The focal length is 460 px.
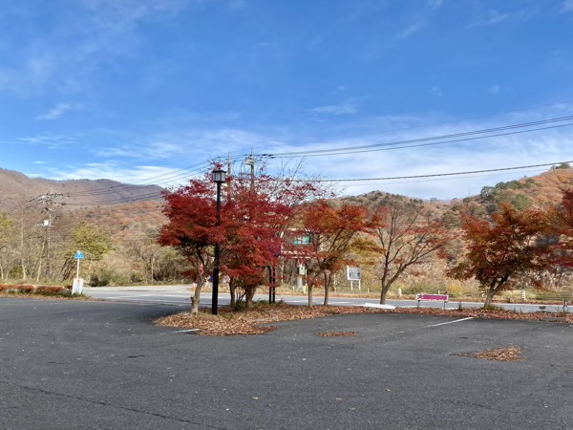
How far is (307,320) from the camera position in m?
13.0

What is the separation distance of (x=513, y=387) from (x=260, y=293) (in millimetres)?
25159

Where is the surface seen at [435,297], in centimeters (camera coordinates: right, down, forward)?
(596, 330, 1845)

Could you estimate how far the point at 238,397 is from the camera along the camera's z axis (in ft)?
15.9

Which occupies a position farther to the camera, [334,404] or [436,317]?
[436,317]

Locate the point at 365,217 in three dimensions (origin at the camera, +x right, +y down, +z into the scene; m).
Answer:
(2.71, 0.08, 15.89)

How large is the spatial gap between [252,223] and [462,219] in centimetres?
760

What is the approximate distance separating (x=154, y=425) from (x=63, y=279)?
3989 centimetres

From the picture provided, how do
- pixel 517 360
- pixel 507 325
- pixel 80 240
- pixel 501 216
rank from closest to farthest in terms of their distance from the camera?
pixel 517 360
pixel 507 325
pixel 501 216
pixel 80 240

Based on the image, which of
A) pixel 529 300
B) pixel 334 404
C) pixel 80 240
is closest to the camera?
pixel 334 404

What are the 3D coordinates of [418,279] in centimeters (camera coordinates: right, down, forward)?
(1062, 519, 3711)

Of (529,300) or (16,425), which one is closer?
(16,425)

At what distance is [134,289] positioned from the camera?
36402mm

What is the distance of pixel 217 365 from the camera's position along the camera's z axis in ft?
21.7

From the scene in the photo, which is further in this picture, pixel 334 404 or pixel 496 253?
pixel 496 253

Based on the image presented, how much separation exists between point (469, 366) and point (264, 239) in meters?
7.30

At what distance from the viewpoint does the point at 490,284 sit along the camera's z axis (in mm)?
15815

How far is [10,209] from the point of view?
139 feet

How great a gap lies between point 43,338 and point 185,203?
4651mm

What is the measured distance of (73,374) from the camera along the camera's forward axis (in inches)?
236

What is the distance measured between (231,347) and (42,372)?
323 cm

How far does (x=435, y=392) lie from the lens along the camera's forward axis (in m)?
5.18

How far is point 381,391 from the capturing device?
5198mm
